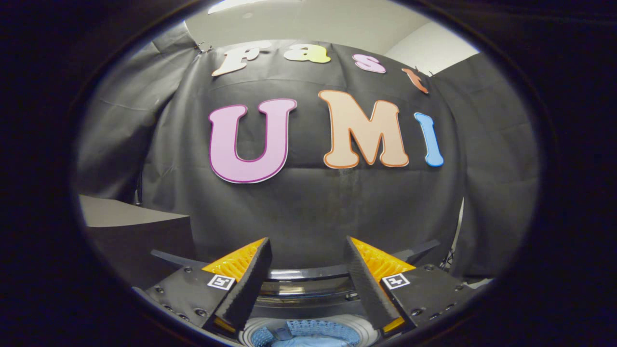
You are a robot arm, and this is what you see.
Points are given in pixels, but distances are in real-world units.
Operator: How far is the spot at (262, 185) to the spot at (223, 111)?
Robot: 0.330 m
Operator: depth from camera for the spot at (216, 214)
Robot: 0.414 m
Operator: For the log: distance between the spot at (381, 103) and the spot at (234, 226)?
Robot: 0.690 m
